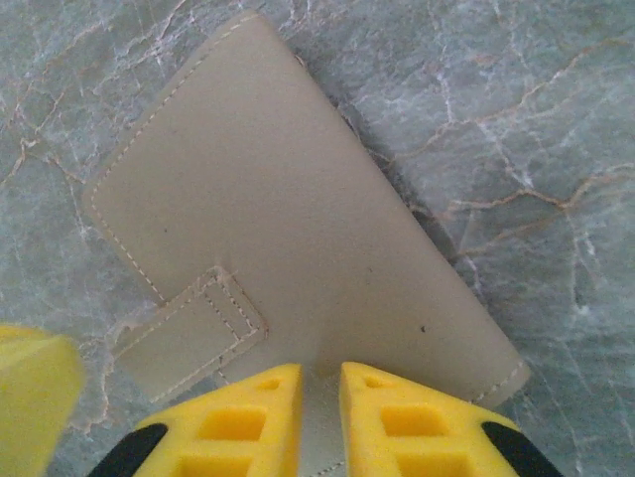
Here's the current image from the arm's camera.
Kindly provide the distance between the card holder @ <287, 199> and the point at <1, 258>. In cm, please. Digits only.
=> 17.6
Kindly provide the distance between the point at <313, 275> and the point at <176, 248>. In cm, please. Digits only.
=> 3.9
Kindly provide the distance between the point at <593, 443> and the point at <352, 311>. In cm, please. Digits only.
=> 6.1
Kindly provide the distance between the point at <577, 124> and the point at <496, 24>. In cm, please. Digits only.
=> 2.9
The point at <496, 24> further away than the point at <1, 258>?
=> No.
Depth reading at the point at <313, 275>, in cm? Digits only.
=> 9.2
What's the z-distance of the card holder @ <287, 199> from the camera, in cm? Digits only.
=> 9.1
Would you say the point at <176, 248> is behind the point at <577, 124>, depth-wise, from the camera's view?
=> Yes.
